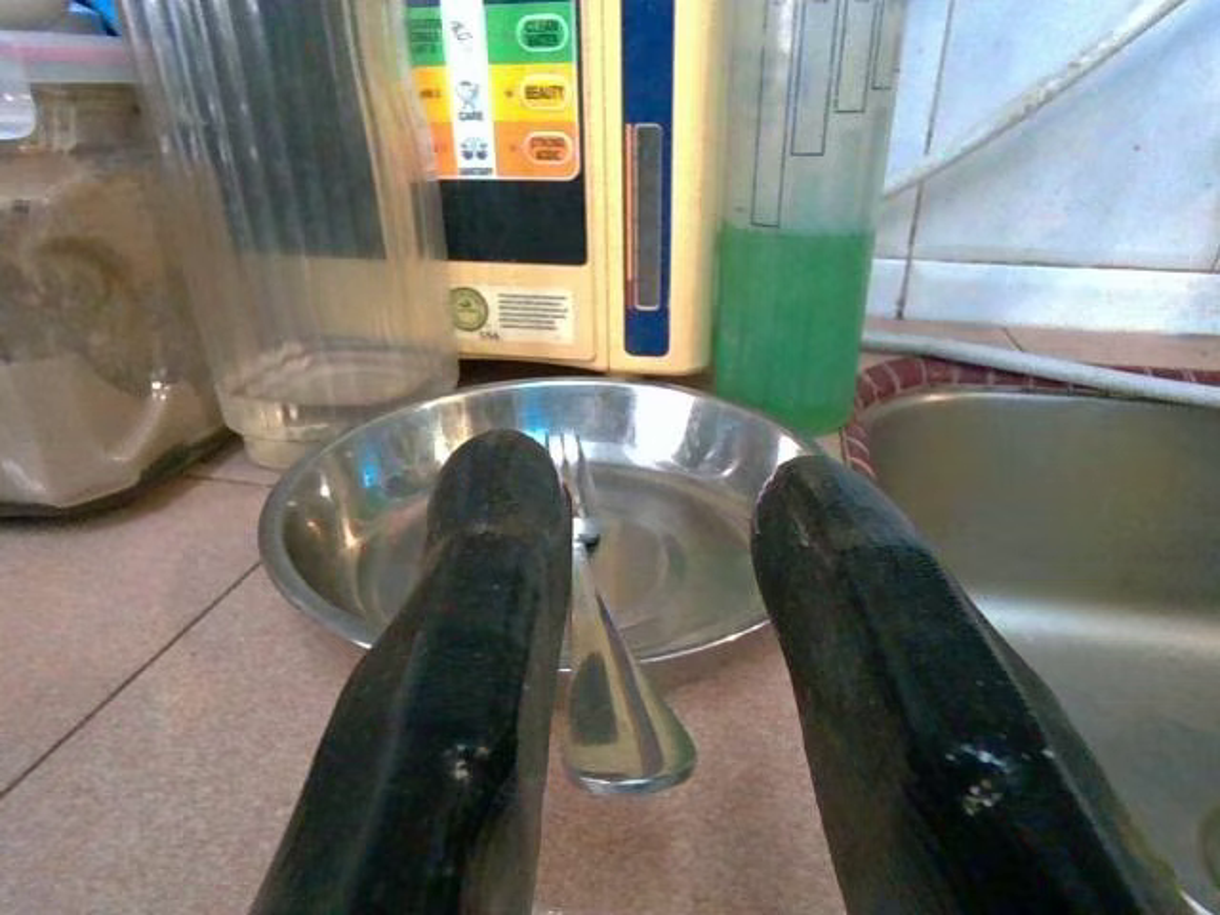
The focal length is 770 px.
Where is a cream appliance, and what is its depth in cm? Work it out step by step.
Pixel: (574, 109)
Edge pixels: (443, 186), (717, 186)
Apparent size = 717 - 443 = 274 px
Real size ≈ 10.8 cm
Depth = focal length * real size / apparent size = 770 * 10.8 / 274 = 30.4 cm
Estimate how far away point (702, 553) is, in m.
0.240
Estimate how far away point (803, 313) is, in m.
0.295
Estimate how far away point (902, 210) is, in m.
0.444
